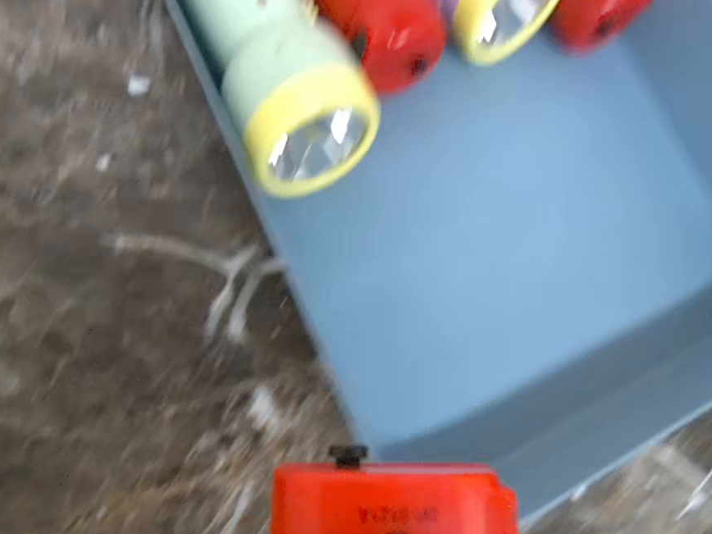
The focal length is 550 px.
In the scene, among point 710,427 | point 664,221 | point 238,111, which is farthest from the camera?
point 664,221

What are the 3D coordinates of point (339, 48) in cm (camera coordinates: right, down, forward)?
(-0.5, -6.2, 18.0)

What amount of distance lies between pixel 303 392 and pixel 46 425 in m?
0.081

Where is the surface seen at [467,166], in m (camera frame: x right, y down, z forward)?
(0.044, -0.036, 0.218)

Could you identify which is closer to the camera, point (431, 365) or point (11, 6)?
point (431, 365)

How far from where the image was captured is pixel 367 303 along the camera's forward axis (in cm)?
19.7

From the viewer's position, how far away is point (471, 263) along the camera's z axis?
206 millimetres

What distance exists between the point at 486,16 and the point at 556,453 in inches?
5.64

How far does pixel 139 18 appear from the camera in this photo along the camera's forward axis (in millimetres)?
224

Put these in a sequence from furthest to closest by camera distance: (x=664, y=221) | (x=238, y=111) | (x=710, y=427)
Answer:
(x=664, y=221) > (x=710, y=427) > (x=238, y=111)

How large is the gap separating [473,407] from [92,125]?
0.166 metres

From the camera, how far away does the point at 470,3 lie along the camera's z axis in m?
0.198

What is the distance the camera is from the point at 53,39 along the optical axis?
0.217 m

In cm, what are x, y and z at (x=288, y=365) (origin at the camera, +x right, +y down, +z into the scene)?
(-2.3, 3.3, 19.0)

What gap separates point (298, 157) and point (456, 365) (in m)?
0.086

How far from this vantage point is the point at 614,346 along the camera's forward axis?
0.669 feet

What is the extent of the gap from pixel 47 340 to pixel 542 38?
220 mm

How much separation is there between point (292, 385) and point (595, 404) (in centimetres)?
11.1

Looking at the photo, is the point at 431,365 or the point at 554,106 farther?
the point at 554,106

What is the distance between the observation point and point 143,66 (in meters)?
0.218

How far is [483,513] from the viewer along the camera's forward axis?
70 mm

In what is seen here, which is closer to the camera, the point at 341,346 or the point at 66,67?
the point at 341,346

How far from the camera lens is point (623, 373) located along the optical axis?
202 mm
